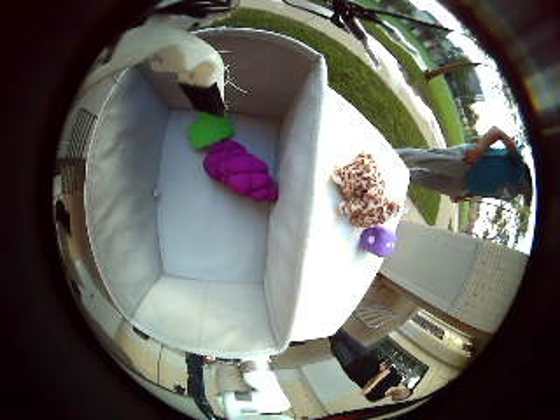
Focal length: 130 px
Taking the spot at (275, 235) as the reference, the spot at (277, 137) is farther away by 55 mm.
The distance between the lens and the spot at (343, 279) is 314 mm.
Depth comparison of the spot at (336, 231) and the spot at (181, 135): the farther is the spot at (336, 231).
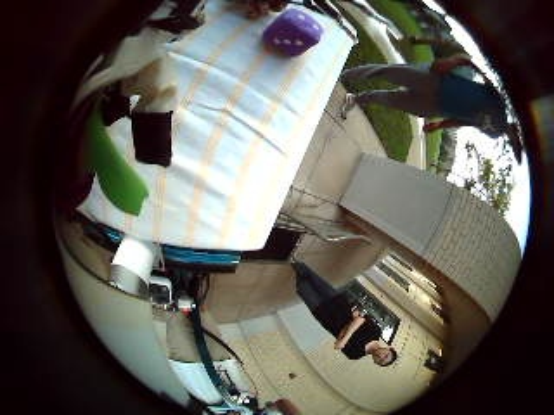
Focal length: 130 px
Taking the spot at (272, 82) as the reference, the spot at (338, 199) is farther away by 1491 mm.
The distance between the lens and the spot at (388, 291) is 3423 mm.
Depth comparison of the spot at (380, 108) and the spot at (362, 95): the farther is the spot at (380, 108).
